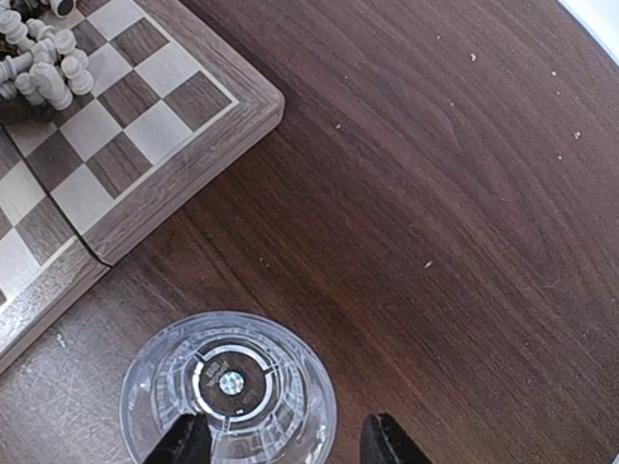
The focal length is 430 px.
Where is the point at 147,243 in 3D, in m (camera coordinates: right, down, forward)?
(-0.096, 0.007, 0.244)

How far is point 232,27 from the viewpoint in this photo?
280 mm

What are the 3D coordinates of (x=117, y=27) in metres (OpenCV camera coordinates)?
(-0.126, -0.135, 0.241)

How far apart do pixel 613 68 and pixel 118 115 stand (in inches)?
17.72

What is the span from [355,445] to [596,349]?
0.669 ft

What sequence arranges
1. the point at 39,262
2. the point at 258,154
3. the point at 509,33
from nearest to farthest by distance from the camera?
1. the point at 39,262
2. the point at 258,154
3. the point at 509,33

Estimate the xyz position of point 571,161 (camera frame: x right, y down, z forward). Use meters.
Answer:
(0.216, -0.055, 0.306)

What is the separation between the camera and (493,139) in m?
0.30

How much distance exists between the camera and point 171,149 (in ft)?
0.76

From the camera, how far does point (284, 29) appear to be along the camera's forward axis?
286mm

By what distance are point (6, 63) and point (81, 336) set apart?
172 mm

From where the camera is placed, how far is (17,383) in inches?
8.39

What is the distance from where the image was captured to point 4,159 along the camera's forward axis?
213 millimetres

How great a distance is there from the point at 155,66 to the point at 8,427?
25.1cm

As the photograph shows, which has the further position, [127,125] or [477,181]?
[477,181]

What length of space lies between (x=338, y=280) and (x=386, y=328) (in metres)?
0.04

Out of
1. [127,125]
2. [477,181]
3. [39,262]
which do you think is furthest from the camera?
[477,181]

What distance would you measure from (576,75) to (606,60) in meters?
0.07

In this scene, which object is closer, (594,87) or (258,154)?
(258,154)

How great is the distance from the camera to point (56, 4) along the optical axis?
0.22 meters

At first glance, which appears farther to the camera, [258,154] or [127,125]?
[258,154]

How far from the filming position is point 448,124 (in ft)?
0.96

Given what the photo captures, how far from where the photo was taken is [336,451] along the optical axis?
238 mm
